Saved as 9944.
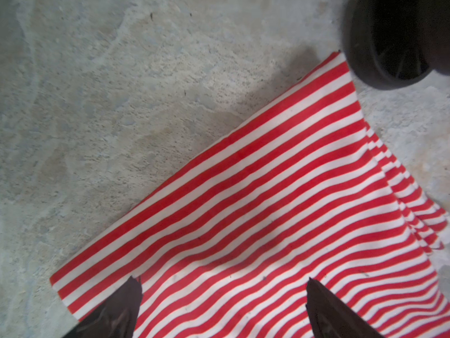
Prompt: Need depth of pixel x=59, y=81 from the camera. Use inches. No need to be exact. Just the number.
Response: 4

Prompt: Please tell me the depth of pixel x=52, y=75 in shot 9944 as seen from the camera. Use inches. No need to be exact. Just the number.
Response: 4

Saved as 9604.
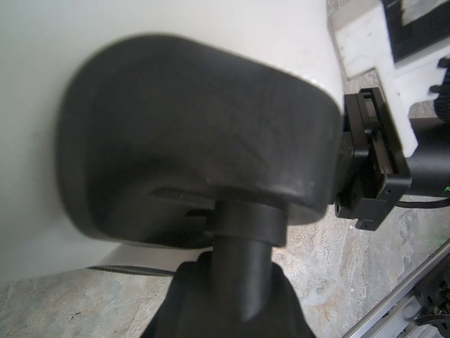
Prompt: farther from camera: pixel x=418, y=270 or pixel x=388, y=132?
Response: pixel x=418, y=270

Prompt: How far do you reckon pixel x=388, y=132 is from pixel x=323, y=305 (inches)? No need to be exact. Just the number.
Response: 9

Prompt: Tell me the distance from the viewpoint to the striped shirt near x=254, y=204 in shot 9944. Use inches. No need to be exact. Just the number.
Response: 5

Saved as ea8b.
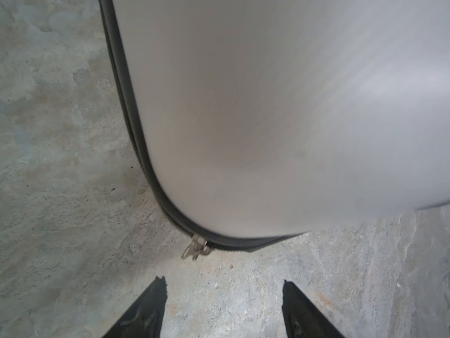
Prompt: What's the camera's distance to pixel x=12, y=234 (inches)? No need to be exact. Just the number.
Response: 6

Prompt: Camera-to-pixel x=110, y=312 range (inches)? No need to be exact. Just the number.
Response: 6

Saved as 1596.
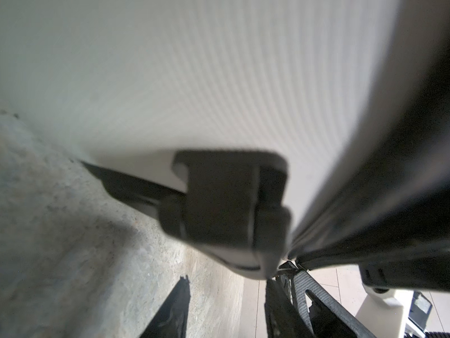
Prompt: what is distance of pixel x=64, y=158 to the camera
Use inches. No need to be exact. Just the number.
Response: 3

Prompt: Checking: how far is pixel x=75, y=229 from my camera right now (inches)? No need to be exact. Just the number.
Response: 3

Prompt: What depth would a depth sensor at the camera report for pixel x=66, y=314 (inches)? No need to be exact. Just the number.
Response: 3

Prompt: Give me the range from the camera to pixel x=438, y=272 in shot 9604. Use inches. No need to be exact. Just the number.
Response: 11

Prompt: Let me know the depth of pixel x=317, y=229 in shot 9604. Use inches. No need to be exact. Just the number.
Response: 11

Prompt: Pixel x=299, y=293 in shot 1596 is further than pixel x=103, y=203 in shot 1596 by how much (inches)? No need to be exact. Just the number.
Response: 4

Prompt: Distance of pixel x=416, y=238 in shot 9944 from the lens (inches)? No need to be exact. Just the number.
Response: 5

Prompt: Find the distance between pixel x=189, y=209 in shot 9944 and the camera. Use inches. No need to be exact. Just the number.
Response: 5

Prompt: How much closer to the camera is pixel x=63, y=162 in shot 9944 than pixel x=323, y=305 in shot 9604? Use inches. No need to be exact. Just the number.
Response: 6

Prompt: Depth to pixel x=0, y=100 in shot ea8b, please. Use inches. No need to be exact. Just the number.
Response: 7

